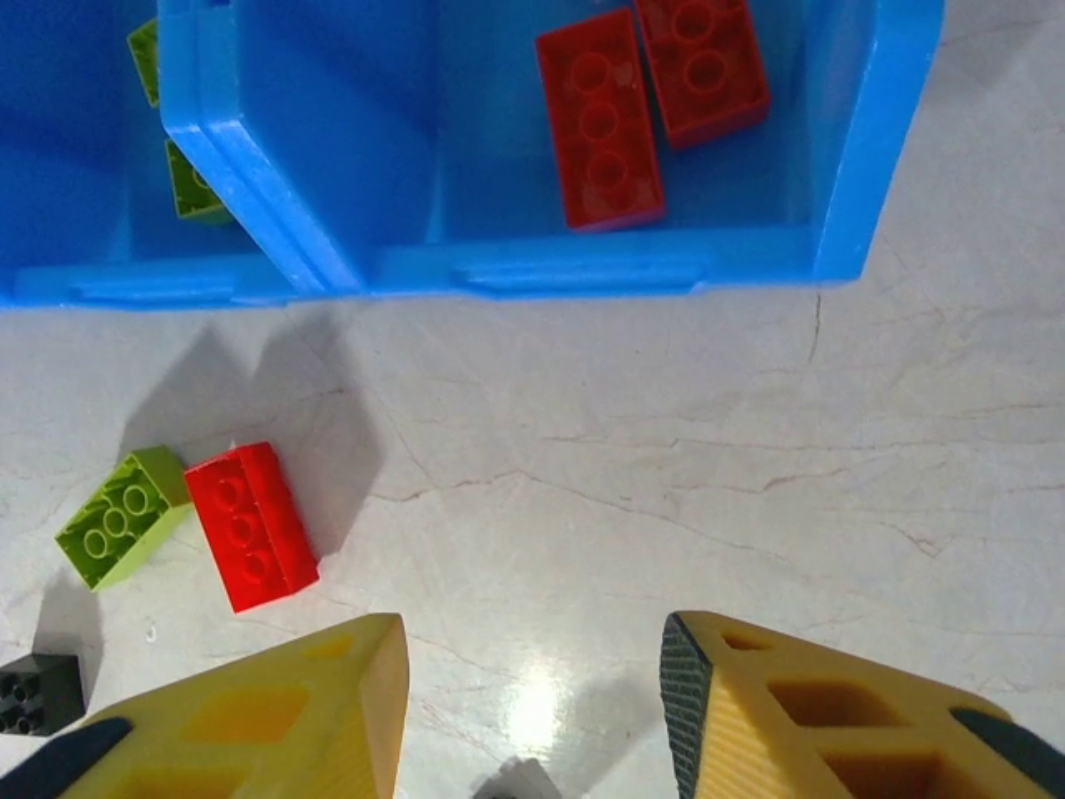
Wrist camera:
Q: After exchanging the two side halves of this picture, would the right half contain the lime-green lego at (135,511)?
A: yes
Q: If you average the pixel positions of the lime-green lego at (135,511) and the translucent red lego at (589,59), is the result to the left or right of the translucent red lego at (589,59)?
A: left
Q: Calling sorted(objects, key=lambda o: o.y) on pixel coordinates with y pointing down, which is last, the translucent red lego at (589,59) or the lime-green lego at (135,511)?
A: the lime-green lego
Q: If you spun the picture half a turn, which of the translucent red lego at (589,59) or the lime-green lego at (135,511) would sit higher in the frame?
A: the lime-green lego
